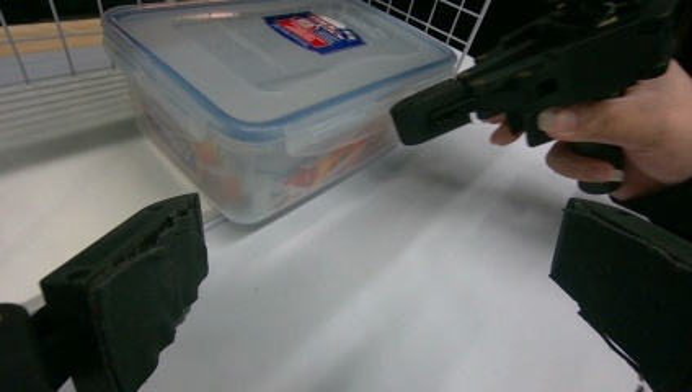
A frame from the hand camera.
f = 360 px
How much is the distance from the point at x=479, y=196 to the box seen at x=270, y=90, in mm? No need to be exact. Digits only.
184
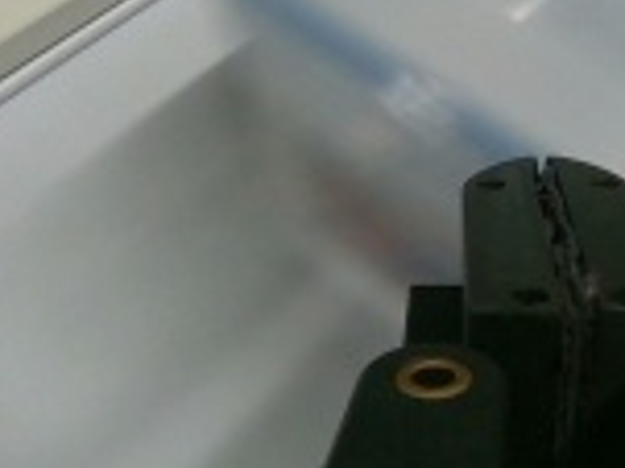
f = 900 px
How much is the distance from the point at x=531, y=441 to the point at x=399, y=217, in mm? No need to be exact. Digits only.
125
